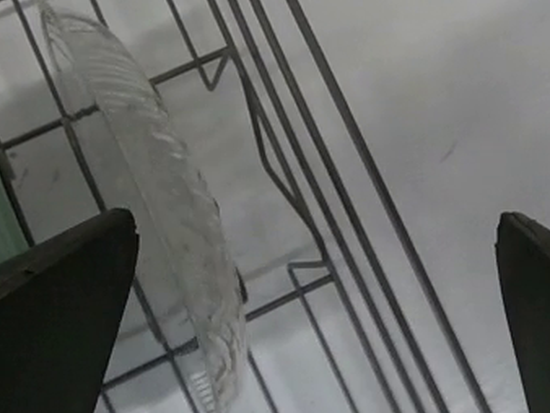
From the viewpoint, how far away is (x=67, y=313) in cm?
12.1

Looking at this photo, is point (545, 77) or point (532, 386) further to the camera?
point (545, 77)

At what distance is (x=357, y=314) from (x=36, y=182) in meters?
0.16

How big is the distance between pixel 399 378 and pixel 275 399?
0.06m

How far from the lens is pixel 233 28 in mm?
298

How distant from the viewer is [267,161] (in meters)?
0.30

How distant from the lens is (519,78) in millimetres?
298

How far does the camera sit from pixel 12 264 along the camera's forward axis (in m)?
0.11

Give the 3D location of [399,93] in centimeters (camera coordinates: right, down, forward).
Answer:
(6.0, -5.4, 29.9)

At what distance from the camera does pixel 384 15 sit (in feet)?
0.98

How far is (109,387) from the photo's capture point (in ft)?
0.98

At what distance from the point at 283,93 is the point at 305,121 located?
16mm

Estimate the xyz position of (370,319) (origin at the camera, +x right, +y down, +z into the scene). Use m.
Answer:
(0.044, 0.052, 0.299)

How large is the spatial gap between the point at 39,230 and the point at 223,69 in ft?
0.36

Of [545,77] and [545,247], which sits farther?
[545,77]

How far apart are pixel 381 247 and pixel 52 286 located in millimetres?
203

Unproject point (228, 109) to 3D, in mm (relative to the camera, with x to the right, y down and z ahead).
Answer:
(-21, -45, 299)

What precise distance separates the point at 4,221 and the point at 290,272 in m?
0.14

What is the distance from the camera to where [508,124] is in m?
0.30

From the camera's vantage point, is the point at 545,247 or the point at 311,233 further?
the point at 311,233

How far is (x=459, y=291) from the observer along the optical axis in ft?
0.98
